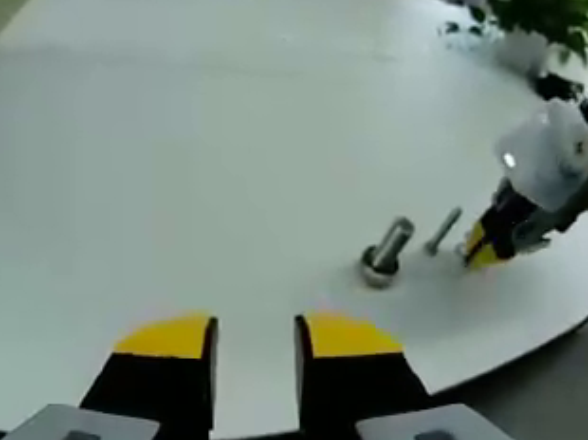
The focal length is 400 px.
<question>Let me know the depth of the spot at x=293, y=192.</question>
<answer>416 mm or so.</answer>
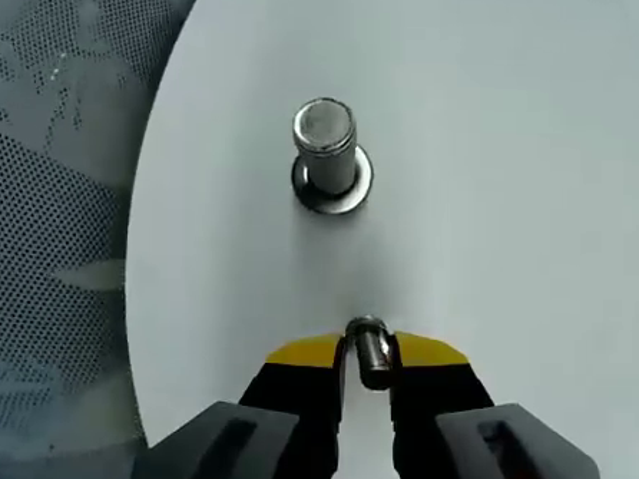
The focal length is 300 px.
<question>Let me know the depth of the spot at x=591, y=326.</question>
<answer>134 mm or so.</answer>
